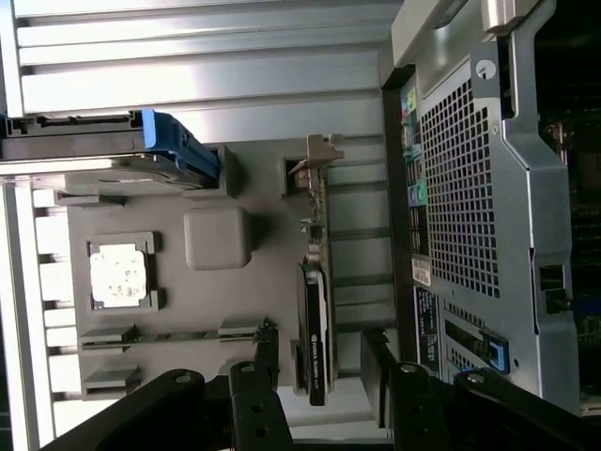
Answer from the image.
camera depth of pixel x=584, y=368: 12 inches
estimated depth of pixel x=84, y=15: 12 inches
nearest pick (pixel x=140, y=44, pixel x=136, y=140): Pixel x=136, y=140
